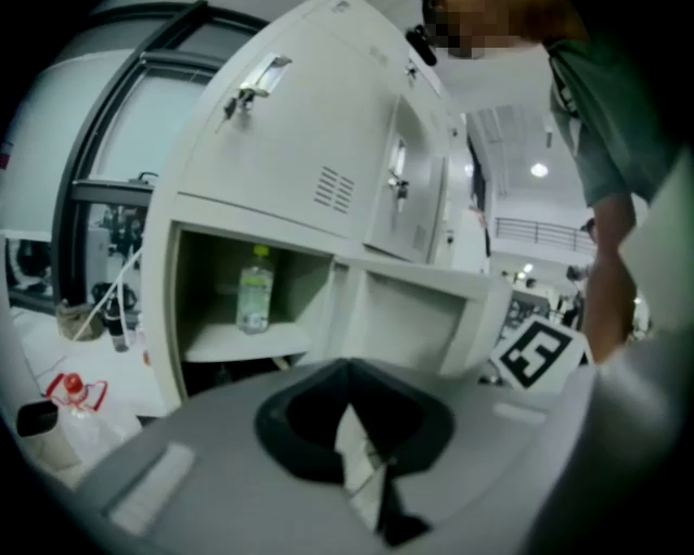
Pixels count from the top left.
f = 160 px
**the camera and the plastic bottle seen at (254, 287) more than 140 mm apart? Write 1 for yes and 0 for no.**
1

**how about point (351, 198), is it farther than 110 mm from the camera
Write 1 for yes and 0 for no.**
1

**What's the distance to point (355, 138) from the camera position? Use a full sentence.**
Point (355, 138) sits 241 mm from the camera.

**From this vantage point, how far off is point (319, 249)? Use a full sentence.**
The distance between the lens and point (319, 249) is 254 mm.

**In this picture, how far from the camera is point (378, 131)? Use a full sentence.**
The depth of point (378, 131) is 267 mm.

**How do point (329, 186) and point (266, 231) compare, which is closer to the camera? Use a full sentence.**
From the camera's viewpoint, the closer of point (329, 186) and point (266, 231) is point (266, 231).

**Next, the distance between the plastic bottle seen at (254, 287) and point (266, 231). Use a full sentence.**
The plastic bottle seen at (254, 287) and point (266, 231) sit about 150 mm from each other.

**distance point (355, 254) and point (329, 186)
Use a full sentence.**
Measured in 3D, the distance from point (355, 254) to point (329, 186) is 126 mm.

